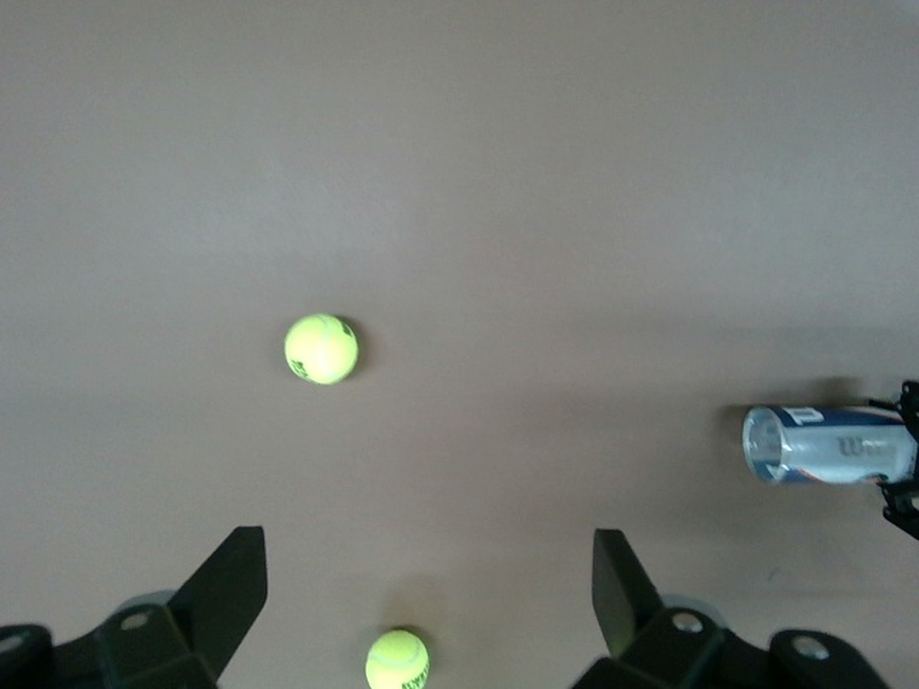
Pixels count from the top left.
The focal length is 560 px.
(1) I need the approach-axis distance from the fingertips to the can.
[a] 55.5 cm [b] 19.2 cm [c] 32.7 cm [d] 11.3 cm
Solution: c
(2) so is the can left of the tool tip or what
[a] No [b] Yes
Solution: a
